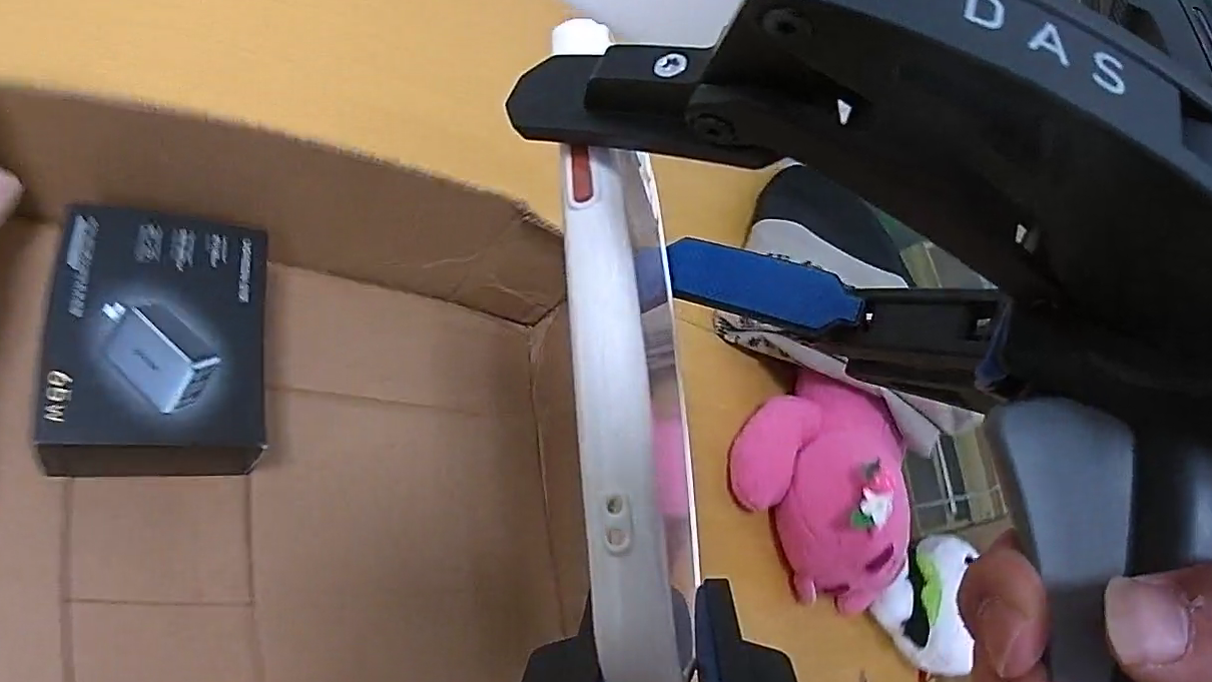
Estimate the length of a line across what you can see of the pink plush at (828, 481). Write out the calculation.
True span ~ 18.8 cm
Opposite edges: (776, 397), (891, 583)
Apparent span = sqrt((891 - 776)**2 + (583 - 397)**2) = 219 px
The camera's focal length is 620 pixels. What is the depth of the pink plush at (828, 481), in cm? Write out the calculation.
Distance from the camera = focal length * true span / apparent span = 620 * 18.8 / 219 = 53.2 cm
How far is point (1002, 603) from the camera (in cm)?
9.6
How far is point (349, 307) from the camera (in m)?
0.28
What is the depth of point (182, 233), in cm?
18.6
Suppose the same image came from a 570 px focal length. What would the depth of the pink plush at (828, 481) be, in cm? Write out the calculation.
Distance from the camera = focal length * true span / apparent span = 570 * 18.8 / 219 = 48.9 cm
